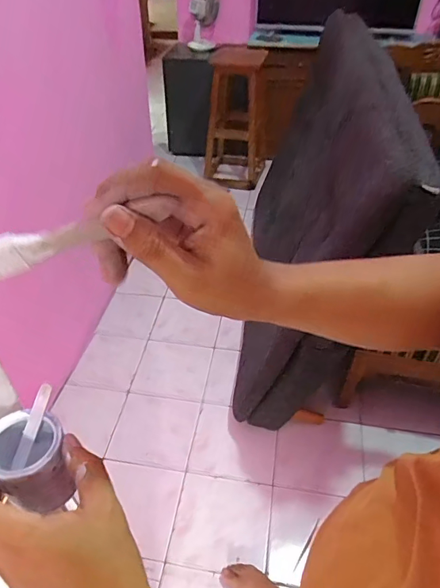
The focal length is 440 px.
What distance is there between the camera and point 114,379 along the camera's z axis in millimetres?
1772

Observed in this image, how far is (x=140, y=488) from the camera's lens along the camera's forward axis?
4.773 feet

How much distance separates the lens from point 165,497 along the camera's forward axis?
1.44 meters

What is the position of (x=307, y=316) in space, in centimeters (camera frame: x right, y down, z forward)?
(6.8, 1.9, 34.9)

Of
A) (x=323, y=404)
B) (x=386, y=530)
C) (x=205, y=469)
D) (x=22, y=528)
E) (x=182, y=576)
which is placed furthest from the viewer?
(x=323, y=404)

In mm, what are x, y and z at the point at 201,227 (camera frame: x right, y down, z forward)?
(-12, -39, 276)

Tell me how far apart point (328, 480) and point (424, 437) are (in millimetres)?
423

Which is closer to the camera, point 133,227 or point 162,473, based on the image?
point 133,227

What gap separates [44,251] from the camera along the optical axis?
263mm

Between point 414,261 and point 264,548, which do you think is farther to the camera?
point 264,548

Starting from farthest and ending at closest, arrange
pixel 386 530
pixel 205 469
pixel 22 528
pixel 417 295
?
pixel 205 469 → pixel 417 295 → pixel 386 530 → pixel 22 528

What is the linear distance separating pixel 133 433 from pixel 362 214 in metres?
1.25

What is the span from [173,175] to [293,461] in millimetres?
1456

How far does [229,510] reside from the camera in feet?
4.54

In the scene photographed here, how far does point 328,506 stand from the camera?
4.577 ft

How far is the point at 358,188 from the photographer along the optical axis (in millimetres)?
1608

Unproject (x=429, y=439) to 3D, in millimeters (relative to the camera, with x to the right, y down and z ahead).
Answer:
(782, 549, 1613)

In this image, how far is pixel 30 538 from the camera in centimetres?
23.2

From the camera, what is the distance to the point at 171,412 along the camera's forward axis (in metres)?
1.71

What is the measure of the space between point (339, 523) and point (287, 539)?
3.579ft

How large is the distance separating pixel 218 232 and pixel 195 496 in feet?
4.38

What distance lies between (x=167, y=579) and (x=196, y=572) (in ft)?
0.30

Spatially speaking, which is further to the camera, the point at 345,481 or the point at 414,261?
the point at 345,481
